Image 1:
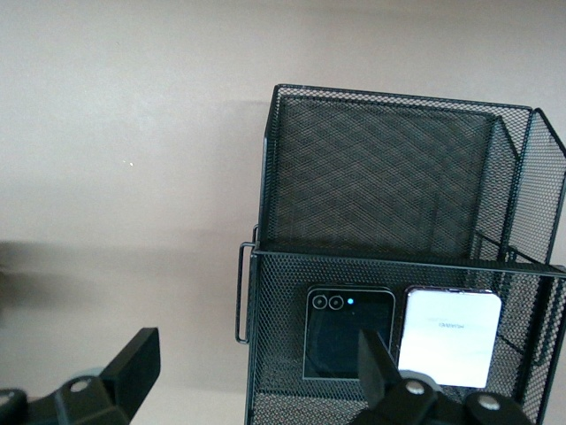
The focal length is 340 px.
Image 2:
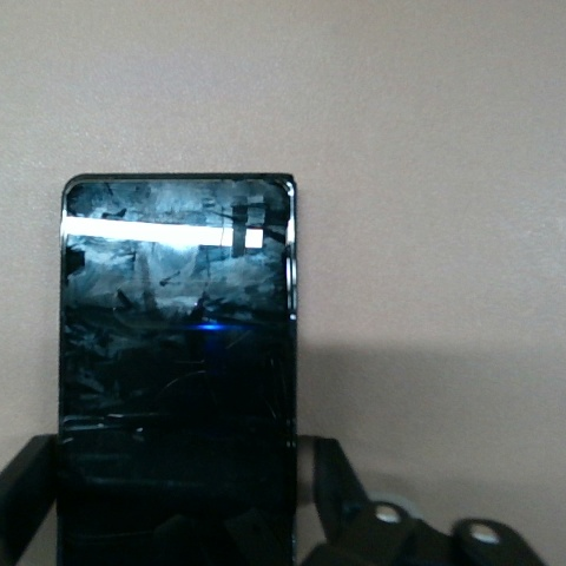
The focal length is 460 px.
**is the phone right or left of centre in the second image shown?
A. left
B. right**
A

